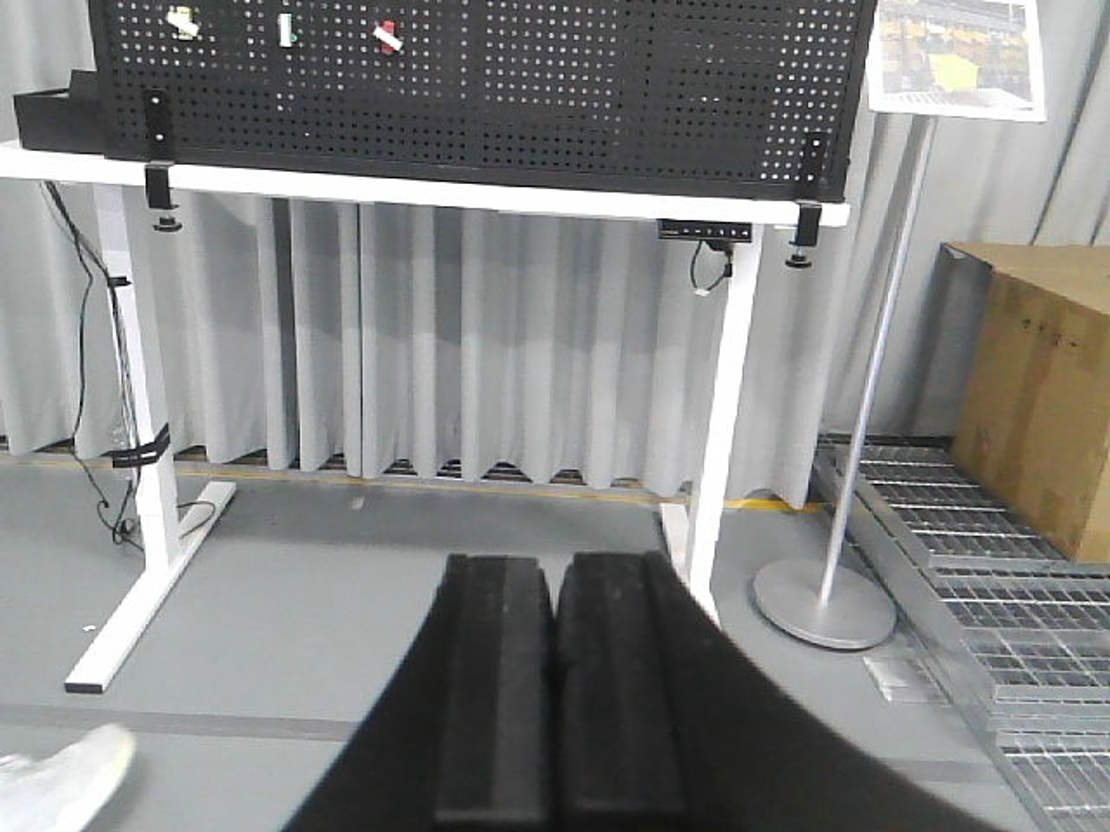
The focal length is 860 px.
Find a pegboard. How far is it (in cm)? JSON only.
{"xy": [646, 96], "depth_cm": 111.9}
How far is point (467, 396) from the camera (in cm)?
199.4
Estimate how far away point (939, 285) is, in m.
2.06
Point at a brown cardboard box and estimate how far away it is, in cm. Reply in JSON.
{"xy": [1034, 423], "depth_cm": 167.2}
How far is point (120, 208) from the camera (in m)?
1.39
